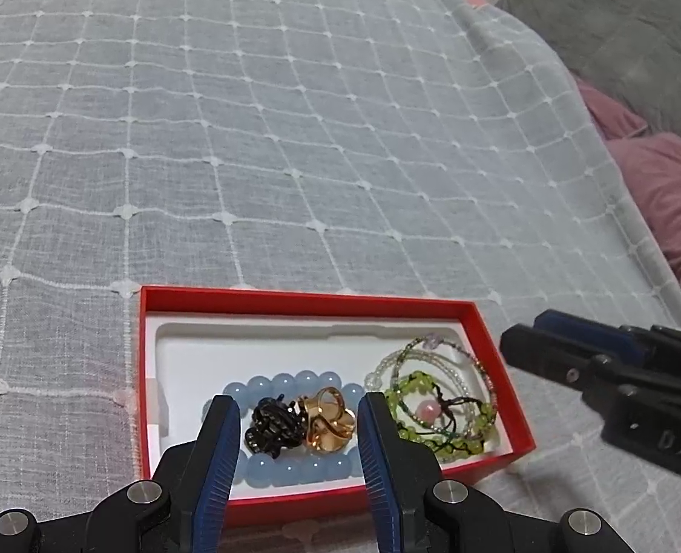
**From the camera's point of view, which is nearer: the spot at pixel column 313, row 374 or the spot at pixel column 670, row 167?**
the spot at pixel column 313, row 374

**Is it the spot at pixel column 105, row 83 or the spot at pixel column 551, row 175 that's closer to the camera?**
the spot at pixel column 105, row 83

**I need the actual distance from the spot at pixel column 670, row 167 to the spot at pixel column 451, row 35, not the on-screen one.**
about 51.7cm

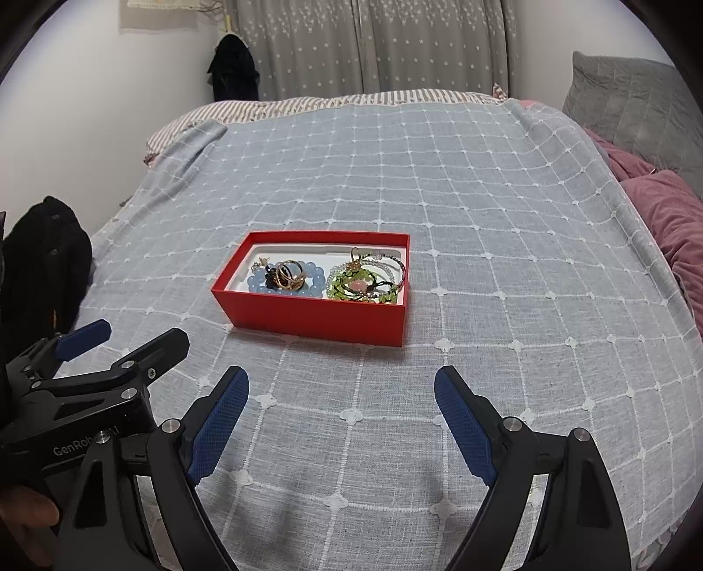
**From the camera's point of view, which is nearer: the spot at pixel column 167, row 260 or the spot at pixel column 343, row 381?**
the spot at pixel column 343, row 381

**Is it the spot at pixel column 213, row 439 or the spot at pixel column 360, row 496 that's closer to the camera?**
the spot at pixel column 213, row 439

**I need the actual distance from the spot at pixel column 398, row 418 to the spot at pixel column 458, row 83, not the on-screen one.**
about 245.4cm

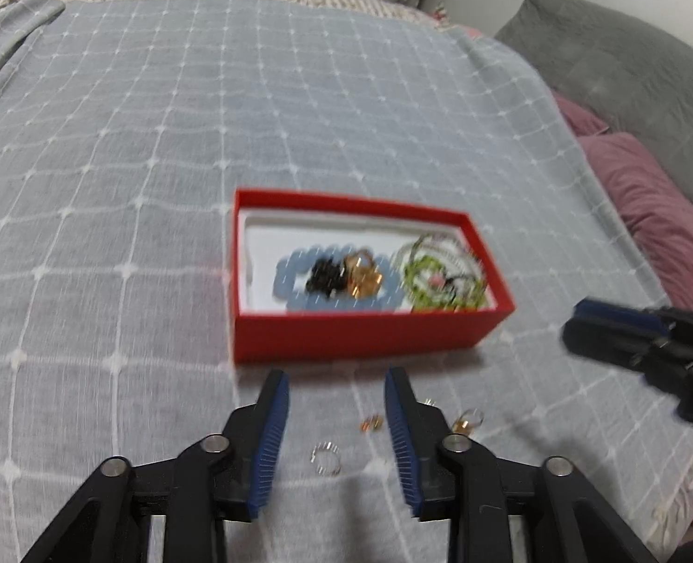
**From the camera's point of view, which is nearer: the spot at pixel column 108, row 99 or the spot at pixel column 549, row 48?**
the spot at pixel column 108, row 99

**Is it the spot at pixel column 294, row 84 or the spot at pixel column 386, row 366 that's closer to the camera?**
the spot at pixel column 386, row 366

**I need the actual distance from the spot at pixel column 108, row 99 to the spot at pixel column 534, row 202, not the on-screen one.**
about 66.9cm

